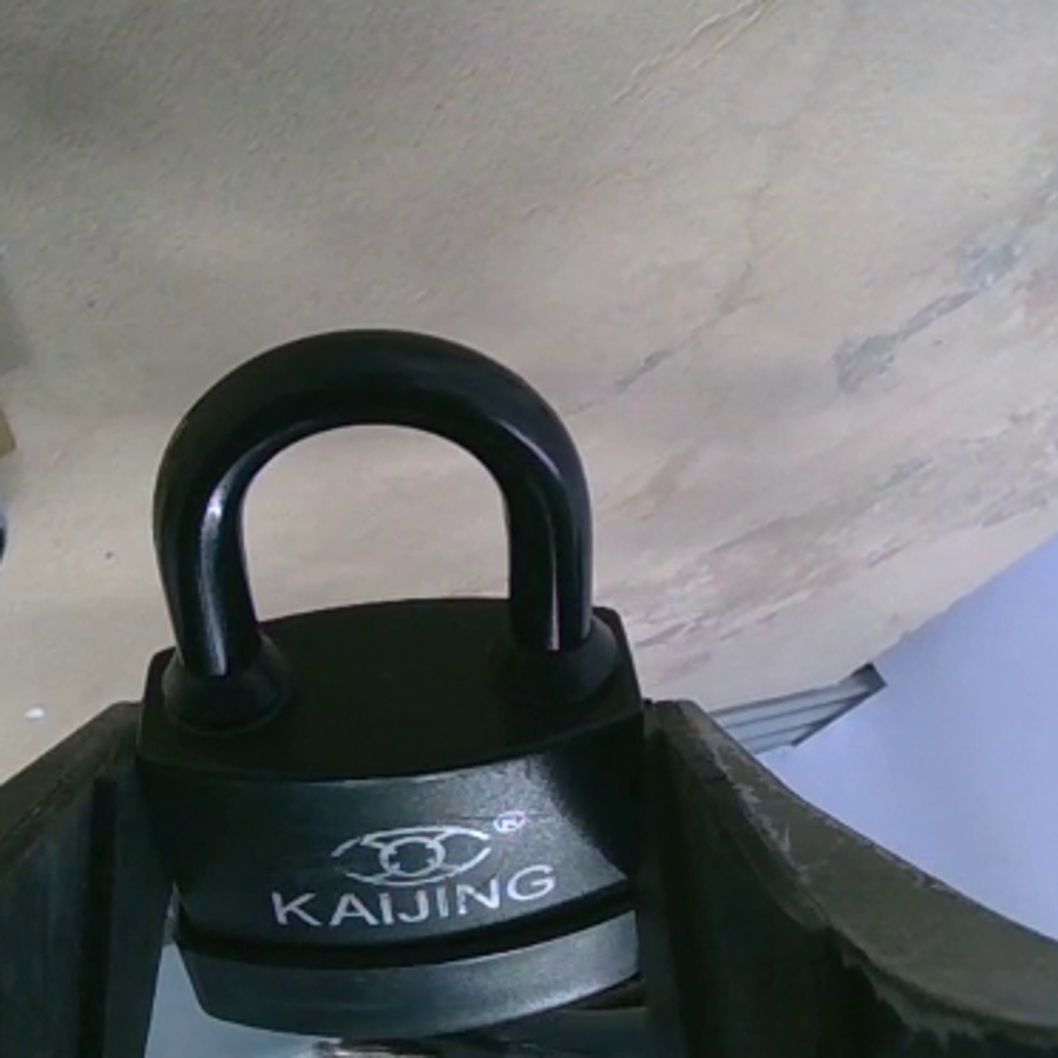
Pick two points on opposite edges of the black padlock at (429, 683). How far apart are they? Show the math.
Physical span ~ 5.1 cm
Opposite edges: (148, 683), (636, 683)
Span in pixels = 636 - 148 = 488 px
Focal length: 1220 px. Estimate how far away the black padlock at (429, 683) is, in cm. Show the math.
Depth = focal length * physical span / span in pixels = 1220 * 5.1 / 488 = 12.8 cm
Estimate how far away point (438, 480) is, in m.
0.277
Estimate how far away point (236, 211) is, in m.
0.176
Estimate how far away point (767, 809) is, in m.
0.102
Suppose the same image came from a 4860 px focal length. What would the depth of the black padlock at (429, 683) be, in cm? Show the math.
Depth = focal length * physical span / span in pixels = 4860 * 5.1 / 488 = 50.8 cm
